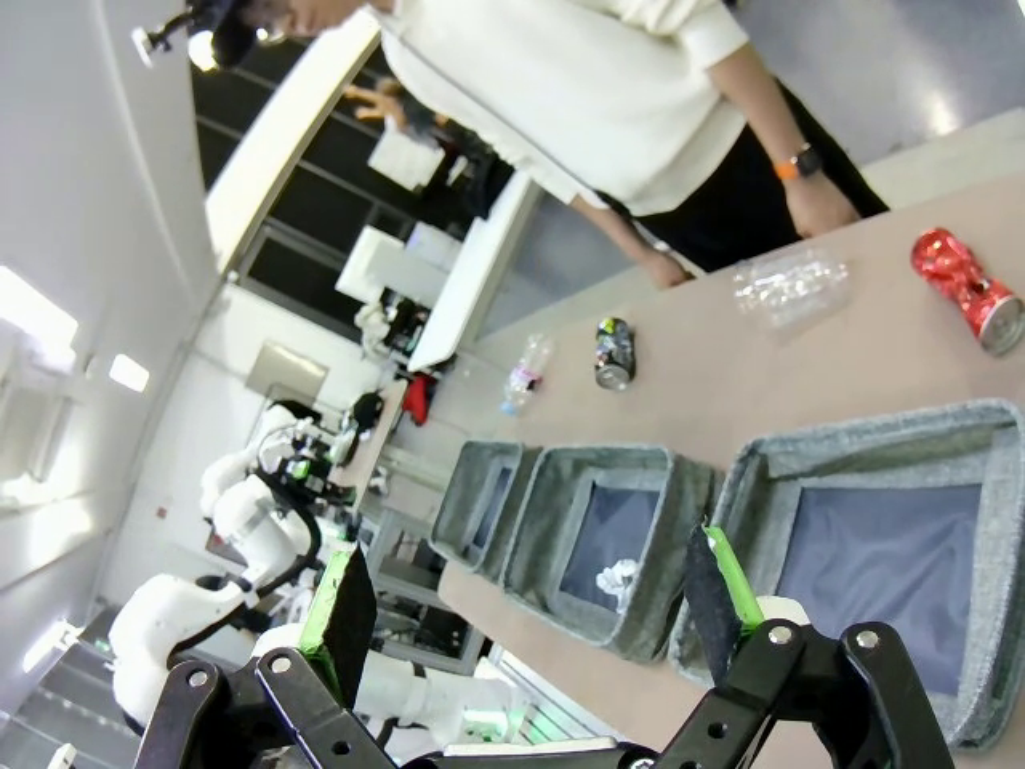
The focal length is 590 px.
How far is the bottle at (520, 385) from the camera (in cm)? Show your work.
True size ≈ 17.1 cm
Edges: (507, 412), (546, 337)
Size in the image = √((546 − 507)² + (412 − 337)²) = 85 px
Depth = focal length × true size ÷ size in the image = 590 × 17.1 ÷ 85 = 118.7 cm
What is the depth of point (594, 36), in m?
0.592
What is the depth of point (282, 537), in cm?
103.4
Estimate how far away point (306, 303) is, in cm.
601.0
